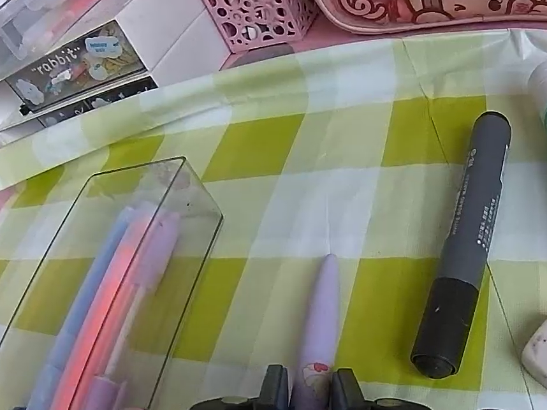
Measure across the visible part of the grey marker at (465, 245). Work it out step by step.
Actual span ≈ 1.7 cm
Opposite edges: (445, 240), (488, 252)
Span in pixels = √((488 - 445)² + (252 - 240)²) = 45 px
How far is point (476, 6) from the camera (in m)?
0.259
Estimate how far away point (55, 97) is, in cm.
33.6
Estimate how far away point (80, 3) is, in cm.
31.4
